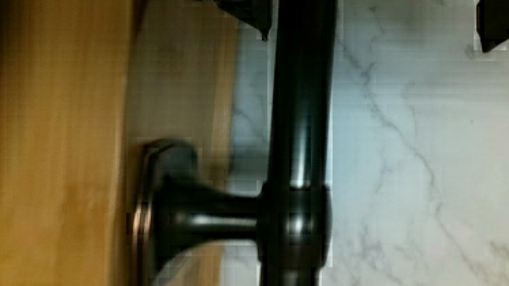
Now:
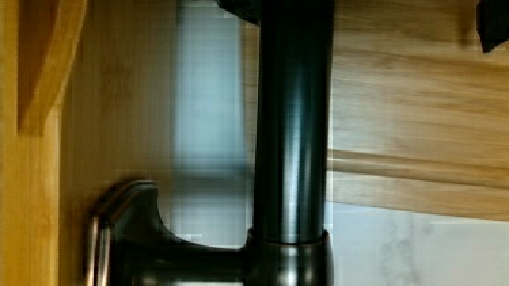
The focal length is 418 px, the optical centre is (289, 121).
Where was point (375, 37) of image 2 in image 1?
out of view
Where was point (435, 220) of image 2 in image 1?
out of view
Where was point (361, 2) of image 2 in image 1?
out of view
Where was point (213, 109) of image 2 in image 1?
out of view
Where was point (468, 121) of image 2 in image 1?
out of view
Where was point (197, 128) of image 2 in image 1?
out of view
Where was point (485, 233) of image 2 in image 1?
out of view
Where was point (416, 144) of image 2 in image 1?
out of view
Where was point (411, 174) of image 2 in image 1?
out of view
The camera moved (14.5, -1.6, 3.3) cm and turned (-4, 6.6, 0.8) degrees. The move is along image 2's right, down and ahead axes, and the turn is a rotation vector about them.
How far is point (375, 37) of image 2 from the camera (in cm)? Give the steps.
In image 1: out of view, so can't triangulate
Estimated depth ≈ 18.9 cm
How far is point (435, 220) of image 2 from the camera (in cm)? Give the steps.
In image 1: out of view, so can't triangulate
Estimated depth ≈ 21.1 cm
